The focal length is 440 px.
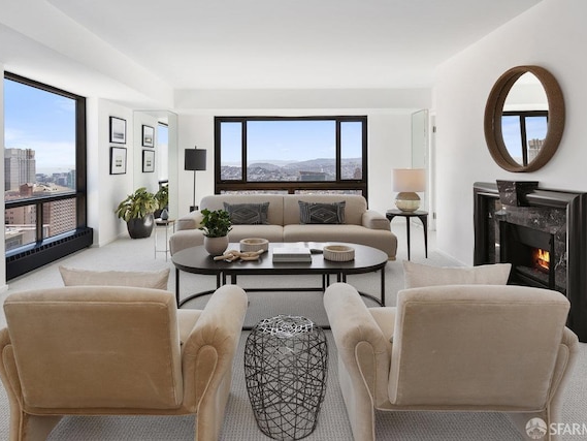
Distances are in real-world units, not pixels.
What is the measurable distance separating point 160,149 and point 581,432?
8602mm

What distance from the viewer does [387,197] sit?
8.67 metres

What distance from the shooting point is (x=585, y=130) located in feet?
9.83

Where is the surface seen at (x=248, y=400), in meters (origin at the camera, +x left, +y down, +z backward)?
(0.23, 0.91, -2.22)

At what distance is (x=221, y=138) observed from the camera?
855cm

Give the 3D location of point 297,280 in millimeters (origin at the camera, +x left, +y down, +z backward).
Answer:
(-42, 635, -4686)

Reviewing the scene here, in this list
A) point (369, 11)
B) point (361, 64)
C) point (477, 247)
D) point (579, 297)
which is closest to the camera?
point (579, 297)

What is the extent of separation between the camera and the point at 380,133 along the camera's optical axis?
860 centimetres

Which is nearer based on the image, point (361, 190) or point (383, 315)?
point (383, 315)

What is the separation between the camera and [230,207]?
5556 mm

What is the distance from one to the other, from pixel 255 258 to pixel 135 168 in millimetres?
5350

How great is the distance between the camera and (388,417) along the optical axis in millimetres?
2057

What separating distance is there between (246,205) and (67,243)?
7.93 ft

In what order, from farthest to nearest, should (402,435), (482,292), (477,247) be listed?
(477,247)
(402,435)
(482,292)

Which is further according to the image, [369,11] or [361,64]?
[361,64]

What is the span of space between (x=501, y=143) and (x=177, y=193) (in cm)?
559

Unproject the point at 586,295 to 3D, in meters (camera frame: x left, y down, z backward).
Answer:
(-1.93, 0.50, -2.96)

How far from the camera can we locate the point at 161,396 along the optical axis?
1585 millimetres

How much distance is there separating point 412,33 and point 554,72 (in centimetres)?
158

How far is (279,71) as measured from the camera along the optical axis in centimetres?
608

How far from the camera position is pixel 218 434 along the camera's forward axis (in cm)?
185

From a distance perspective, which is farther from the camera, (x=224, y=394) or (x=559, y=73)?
(x=559, y=73)

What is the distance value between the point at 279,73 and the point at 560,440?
547cm
